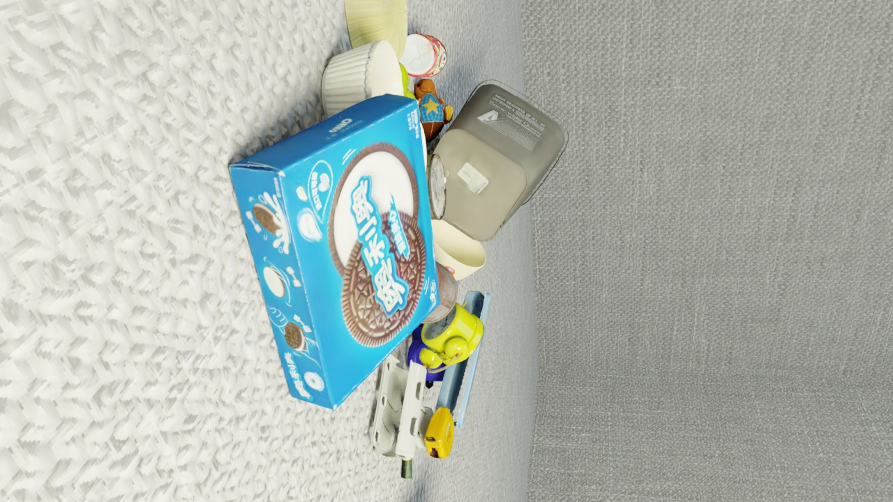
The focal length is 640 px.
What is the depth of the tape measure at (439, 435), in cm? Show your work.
Edges: (445, 407), (434, 457)
True span ≈ 7.2 cm
Span in pixels = √((445 − 434)² + (457 − 407)²) = 51 px
Distance = focal length × true span / span in pixels = 640 × 7.2 / 51 = 90.4 cm
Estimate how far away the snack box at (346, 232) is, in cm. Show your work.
Edges: (272, 144), (343, 402)
True span ≈ 25.1 cm
Span in pixels = √((343 − 272)² + (402 − 144)²) = 268 px
Distance = focal length × true span / span in pixels = 640 × 25.1 / 268 = 59.9 cm
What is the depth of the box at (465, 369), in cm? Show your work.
Edges: (485, 293), (455, 426)
True span ≈ 20.7 cm
Span in pixels = √((485 − 455)² + (426 − 293)²) = 136 px
Distance = focal length × true span / span in pixels = 640 × 20.7 / 136 = 97.4 cm
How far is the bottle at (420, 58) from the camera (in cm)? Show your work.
Edges: (400, 58), (447, 57)
True span ≈ 7.1 cm
Span in pixels = √((447 − 400)² + (58 − 57)²) = 47 px
Distance = focal length × true span / span in pixels = 640 × 7.1 / 47 = 96.7 cm
